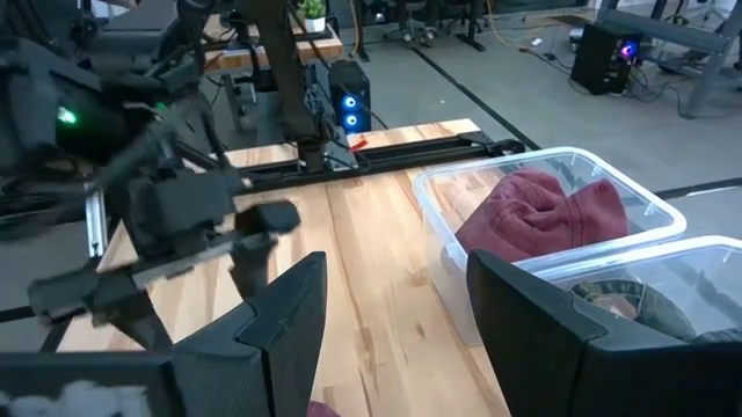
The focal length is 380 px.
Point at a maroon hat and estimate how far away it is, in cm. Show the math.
Position in the image: (529, 221)
Opposite edges: (460, 228), (617, 193)
Span in the image = sqrt((617 - 460)^2 + (228 - 193)^2) = 161 px
True span: about 16.5 cm
Distance from the camera = focal length * true span / span in the image = 380 * 16.5 / 161 = 38.9 cm
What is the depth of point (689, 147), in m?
2.40
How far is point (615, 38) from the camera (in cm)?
294.0
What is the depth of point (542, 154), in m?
0.50
